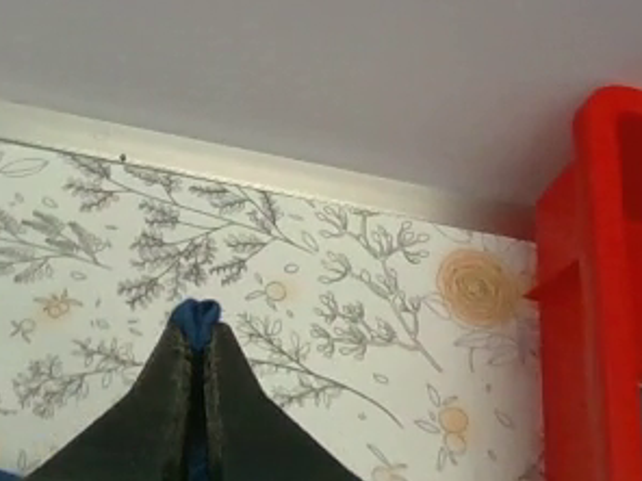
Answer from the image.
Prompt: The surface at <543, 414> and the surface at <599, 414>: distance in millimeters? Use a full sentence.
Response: As the crow flies, the surface at <543, 414> to the surface at <599, 414> is 75 mm.

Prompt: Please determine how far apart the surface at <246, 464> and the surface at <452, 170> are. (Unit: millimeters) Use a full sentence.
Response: A string stretched from the surface at <246, 464> to the surface at <452, 170> would measure 355 mm.

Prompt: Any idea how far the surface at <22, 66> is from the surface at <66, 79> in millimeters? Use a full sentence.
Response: The actual distance between the surface at <22, 66> and the surface at <66, 79> is close to 20 mm.

